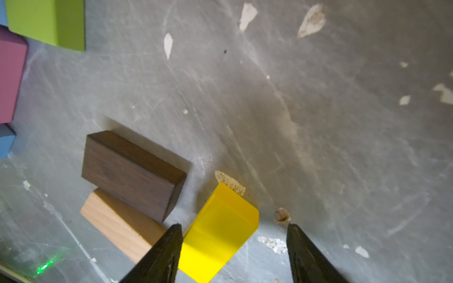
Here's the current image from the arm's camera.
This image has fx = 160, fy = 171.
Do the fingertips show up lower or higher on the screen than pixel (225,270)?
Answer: higher
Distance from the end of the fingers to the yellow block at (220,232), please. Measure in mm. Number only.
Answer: 9
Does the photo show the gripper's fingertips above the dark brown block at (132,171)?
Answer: no
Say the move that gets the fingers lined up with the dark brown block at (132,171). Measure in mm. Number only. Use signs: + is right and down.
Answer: (-57, -33)
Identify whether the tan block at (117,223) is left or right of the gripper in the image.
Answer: left
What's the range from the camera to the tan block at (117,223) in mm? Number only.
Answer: 105
